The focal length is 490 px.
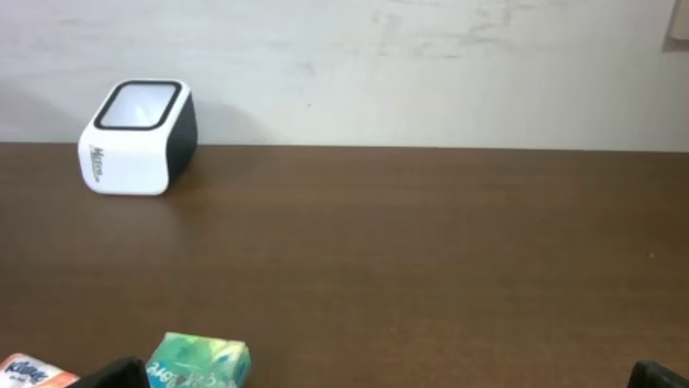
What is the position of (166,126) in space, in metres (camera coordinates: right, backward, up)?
(-0.180, -0.518, 0.069)

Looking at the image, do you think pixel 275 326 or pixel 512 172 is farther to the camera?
pixel 512 172

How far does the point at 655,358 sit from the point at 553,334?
6.6 centimetres

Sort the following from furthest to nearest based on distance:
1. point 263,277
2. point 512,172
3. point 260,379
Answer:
point 512,172 > point 263,277 > point 260,379

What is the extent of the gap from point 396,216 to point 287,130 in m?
0.23

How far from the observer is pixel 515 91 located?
592 mm

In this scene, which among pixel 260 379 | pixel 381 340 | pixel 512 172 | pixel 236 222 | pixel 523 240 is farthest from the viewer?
pixel 512 172

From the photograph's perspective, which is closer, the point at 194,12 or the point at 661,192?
the point at 661,192

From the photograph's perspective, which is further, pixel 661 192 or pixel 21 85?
pixel 21 85

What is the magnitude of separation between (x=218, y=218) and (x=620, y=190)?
1.401ft

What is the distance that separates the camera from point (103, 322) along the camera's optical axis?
14.21 inches

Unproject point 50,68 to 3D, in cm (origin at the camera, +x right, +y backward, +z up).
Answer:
(-35.3, -62.3, 15.1)

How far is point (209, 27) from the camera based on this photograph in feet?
1.92

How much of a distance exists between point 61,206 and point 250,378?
32.4cm

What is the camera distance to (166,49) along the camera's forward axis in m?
0.60

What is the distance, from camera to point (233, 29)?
0.58 m

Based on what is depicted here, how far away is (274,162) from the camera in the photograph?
0.60 metres

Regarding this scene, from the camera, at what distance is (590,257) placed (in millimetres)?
409

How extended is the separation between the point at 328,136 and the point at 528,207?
271mm

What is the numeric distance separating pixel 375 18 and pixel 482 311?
36.2 cm

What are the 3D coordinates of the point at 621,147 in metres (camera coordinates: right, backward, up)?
(0.364, -0.615, 0.062)

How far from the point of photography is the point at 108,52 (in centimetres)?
60.7

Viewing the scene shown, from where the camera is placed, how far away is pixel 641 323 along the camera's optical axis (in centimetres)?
33.6
